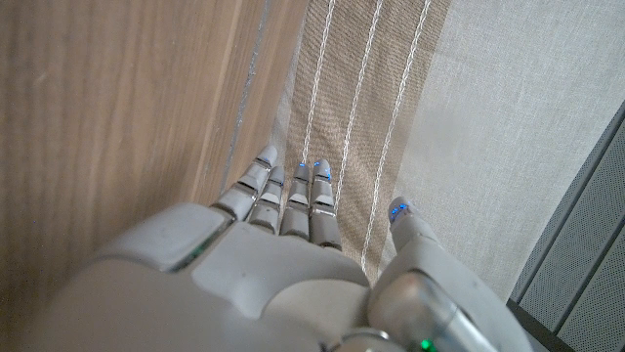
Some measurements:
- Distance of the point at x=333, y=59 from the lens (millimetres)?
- Approximately 517 millimetres.
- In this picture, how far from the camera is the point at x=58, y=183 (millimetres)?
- It's 103 millimetres away.
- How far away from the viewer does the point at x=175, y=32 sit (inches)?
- Approximately 6 inches.
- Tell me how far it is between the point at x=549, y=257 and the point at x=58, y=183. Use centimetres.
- Straight line: 173 centimetres.
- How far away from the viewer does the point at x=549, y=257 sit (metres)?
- Somewhere near 1.14 metres.
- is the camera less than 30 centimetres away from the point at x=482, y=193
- no
